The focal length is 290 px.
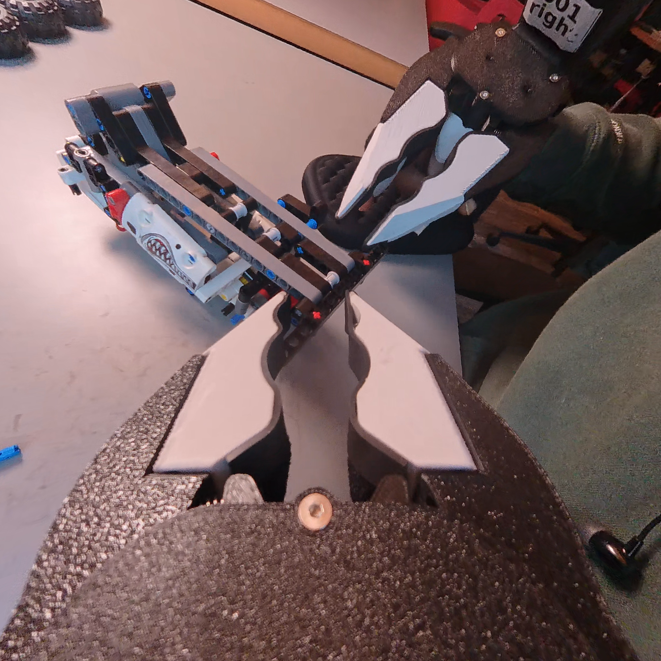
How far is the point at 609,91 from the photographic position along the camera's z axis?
263.7cm

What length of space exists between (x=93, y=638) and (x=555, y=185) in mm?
371

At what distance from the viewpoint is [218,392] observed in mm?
81

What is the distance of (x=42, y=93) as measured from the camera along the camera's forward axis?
250 millimetres

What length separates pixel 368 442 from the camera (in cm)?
7.0

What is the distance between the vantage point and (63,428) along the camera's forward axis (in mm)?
145

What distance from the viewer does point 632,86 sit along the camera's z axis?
253.5 cm

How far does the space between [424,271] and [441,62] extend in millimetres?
151

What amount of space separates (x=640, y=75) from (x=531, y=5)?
3.906m

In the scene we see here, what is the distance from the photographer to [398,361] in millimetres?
93

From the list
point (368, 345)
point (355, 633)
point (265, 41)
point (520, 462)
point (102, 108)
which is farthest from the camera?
point (265, 41)

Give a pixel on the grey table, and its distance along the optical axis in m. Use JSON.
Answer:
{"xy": [70, 337], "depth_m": 0.165}

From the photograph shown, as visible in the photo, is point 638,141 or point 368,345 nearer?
point 368,345

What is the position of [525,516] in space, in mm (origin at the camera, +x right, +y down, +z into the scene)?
(37, 35, 57)

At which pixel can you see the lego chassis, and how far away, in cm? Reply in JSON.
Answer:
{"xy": [217, 220], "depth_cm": 14.4}

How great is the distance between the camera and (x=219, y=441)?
68mm

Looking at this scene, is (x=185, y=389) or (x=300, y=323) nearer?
(x=185, y=389)

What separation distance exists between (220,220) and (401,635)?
0.157 meters

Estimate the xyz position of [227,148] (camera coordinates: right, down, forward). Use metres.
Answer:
(-0.103, -0.183, 0.288)
